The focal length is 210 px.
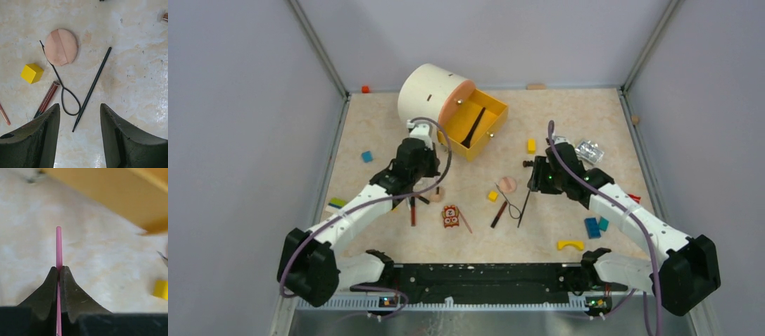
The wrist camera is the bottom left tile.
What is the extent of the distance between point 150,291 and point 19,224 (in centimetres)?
21.5

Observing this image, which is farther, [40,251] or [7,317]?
[40,251]

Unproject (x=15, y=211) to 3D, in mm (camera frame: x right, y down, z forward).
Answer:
(-93, -55, 266)

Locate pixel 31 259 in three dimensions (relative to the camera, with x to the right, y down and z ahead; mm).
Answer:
(-71, 10, 269)

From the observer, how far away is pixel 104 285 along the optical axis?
0.299 m

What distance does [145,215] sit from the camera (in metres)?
0.179

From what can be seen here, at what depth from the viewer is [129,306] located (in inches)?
12.18

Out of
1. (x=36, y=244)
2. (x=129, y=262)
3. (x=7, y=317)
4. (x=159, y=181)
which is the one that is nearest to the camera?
(x=7, y=317)

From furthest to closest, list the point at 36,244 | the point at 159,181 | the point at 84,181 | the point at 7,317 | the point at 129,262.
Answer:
1. the point at 129,262
2. the point at 36,244
3. the point at 84,181
4. the point at 159,181
5. the point at 7,317

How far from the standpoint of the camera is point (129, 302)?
31.0cm

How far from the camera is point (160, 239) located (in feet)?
1.092

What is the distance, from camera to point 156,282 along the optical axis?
32.2 centimetres

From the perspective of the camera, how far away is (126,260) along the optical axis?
0.313 m

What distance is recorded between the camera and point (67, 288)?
4.00 inches

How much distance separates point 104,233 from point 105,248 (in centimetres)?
2.1

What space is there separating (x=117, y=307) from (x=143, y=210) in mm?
173

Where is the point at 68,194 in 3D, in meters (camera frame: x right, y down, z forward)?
(-0.022, -0.082, 0.291)

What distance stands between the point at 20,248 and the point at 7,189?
0.081 meters

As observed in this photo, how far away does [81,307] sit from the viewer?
0.079m

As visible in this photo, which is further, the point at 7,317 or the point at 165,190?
the point at 165,190

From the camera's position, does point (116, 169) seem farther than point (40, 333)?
Yes

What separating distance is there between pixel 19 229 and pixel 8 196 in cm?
4.7

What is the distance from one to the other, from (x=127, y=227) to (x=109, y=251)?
0.048m
